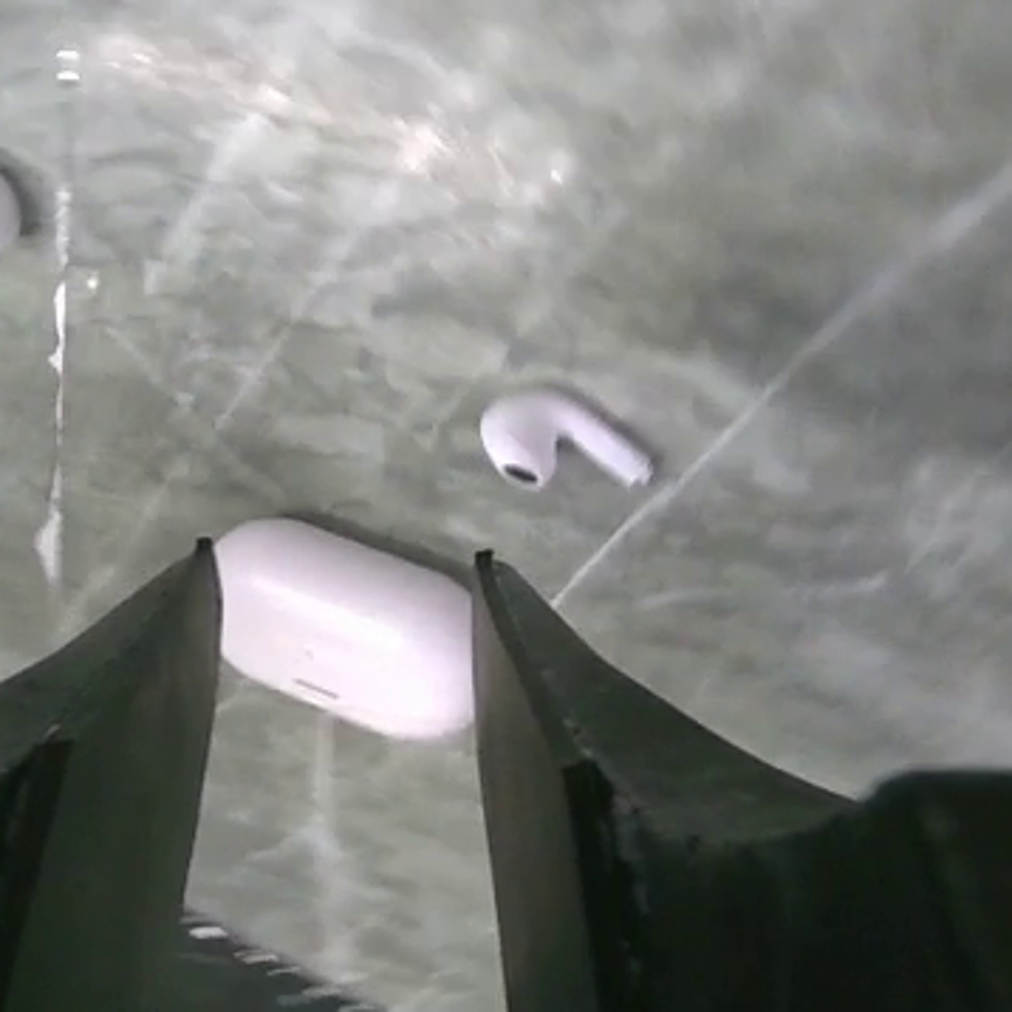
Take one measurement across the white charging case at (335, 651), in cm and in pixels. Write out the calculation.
Actual span: about 3.6 cm
Opposite edges: (315, 706), (374, 550)
Apparent span = sqrt((374 - 315)^2 + (706 - 550)^2) = 167 px
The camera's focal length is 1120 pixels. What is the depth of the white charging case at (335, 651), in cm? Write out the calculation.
Depth = focal length * actual span / apparent span = 1120 * 3.6 / 167 = 24.1 cm
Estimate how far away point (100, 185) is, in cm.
22.7
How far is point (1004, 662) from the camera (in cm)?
19.7
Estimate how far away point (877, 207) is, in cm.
17.2
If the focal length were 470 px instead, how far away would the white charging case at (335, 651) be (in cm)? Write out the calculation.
Depth = focal length * actual span / apparent span = 470 * 3.6 / 167 = 10.1 cm
